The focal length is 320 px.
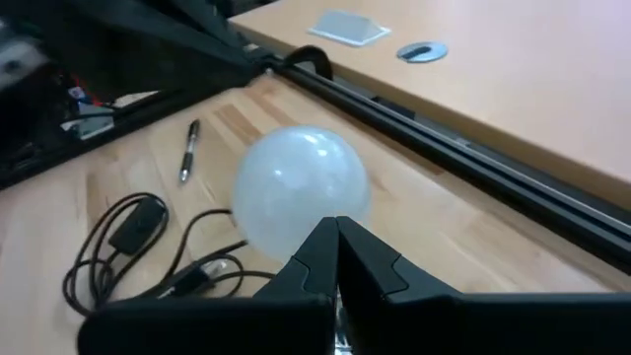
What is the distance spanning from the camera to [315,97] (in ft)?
1.575

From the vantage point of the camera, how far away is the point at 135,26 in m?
0.127

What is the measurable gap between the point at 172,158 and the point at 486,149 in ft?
1.266

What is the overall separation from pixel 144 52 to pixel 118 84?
0.023 metres

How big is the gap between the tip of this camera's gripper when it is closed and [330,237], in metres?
0.022

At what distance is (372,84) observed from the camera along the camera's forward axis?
0.475 metres

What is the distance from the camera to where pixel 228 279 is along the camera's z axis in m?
0.268

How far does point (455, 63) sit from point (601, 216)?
0.299 meters

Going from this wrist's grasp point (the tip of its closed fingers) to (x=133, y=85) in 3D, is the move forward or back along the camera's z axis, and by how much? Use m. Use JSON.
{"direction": "forward", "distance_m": 0.046}

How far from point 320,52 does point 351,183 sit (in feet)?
1.509

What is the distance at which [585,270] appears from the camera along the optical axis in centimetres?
21.5

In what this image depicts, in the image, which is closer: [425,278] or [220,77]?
[425,278]

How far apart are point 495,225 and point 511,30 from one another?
0.400 metres

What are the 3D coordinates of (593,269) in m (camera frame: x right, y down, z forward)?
(0.188, 0.063, 0.214)

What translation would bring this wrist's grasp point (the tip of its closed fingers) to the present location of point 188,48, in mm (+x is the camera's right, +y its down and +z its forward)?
(-62, -71, 22)

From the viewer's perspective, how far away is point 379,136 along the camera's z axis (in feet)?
1.230

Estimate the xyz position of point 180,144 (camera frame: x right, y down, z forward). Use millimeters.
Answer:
(-189, -46, 455)

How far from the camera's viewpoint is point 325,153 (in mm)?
123

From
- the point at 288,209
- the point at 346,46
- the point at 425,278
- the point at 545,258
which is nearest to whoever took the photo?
the point at 425,278

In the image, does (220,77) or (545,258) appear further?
(545,258)

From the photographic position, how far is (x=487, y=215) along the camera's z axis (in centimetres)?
26.4

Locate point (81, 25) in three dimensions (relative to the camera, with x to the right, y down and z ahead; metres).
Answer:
(-0.092, -0.060, 0.126)

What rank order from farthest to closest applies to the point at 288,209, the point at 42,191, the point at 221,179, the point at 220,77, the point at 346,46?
1. the point at 346,46
2. the point at 42,191
3. the point at 221,179
4. the point at 220,77
5. the point at 288,209

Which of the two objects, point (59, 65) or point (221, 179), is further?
point (221, 179)

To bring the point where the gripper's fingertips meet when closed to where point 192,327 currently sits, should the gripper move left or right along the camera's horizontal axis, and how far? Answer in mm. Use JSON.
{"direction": "left", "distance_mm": 24}

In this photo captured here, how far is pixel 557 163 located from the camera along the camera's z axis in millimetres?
288
